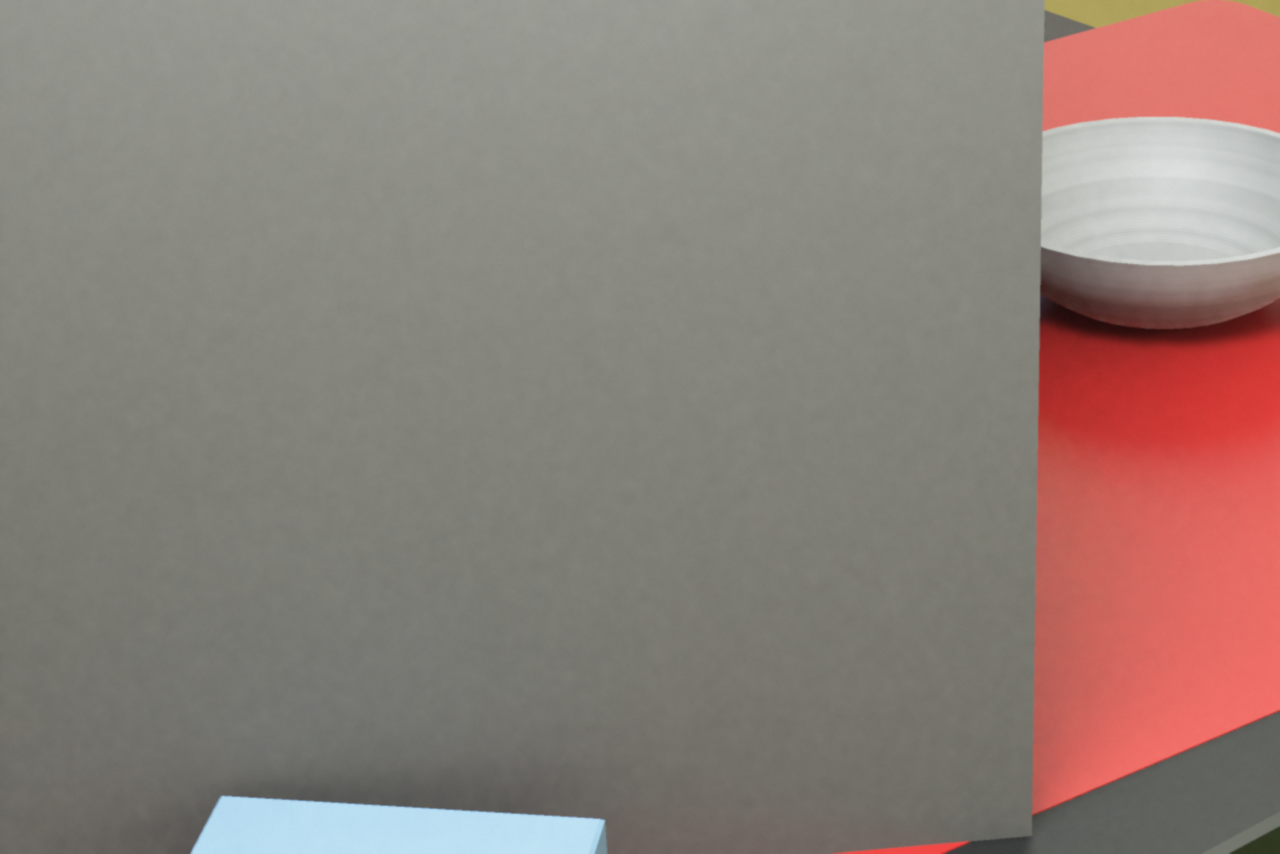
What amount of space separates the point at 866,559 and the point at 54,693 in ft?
0.586

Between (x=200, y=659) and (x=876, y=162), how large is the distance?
181mm

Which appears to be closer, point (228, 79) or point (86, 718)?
point (228, 79)

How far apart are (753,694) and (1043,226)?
0.341 m

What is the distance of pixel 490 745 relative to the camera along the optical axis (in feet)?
2.025

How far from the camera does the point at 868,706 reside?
2.034 ft

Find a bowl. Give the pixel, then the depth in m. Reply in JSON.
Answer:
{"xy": [1160, 217], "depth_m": 0.924}

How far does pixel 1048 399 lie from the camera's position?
83.3 cm

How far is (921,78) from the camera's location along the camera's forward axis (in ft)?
1.812

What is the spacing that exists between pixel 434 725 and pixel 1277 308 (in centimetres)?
37.8

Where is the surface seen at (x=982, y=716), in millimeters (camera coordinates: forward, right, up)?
(624, 77, -65)

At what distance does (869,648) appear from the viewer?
61.3cm

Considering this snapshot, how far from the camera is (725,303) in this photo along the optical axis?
22.51 inches

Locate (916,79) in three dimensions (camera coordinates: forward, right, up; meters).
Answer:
(0.552, 0.055, 0.069)

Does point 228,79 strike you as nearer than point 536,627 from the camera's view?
Yes

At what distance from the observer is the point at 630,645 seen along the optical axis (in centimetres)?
60.8

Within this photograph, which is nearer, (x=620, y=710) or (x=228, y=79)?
(x=228, y=79)

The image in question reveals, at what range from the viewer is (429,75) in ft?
1.786
